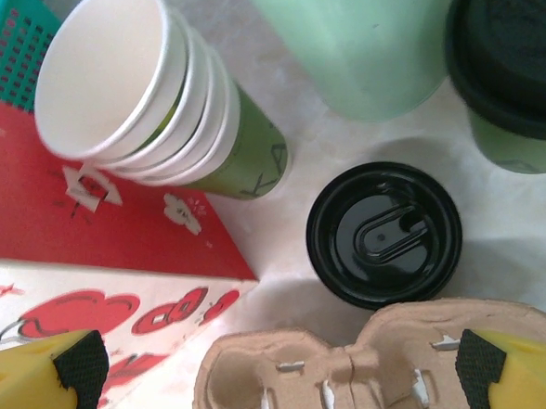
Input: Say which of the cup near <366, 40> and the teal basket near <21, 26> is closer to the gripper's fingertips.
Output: The cup
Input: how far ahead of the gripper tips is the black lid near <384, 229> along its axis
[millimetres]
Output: Roughly 133 millimeters
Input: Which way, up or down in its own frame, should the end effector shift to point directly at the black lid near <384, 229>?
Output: Down
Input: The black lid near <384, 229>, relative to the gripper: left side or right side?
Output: Right
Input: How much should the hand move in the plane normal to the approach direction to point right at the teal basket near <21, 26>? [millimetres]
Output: Left: 261 millimeters; up: 82 millimeters
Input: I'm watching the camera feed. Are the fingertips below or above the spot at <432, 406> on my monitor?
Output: Above
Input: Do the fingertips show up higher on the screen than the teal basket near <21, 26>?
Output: No
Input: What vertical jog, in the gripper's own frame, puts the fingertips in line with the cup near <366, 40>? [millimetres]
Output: Up: 70 millimeters
